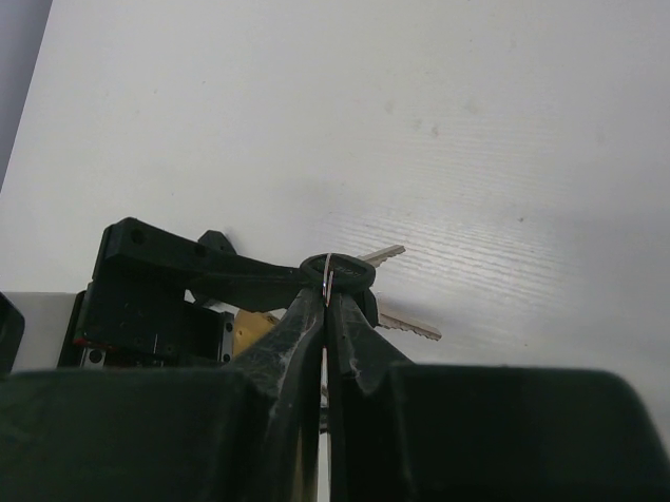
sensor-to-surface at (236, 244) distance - 391 mm
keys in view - YES
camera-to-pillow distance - not in view
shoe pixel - not in the image
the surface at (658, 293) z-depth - 246 mm
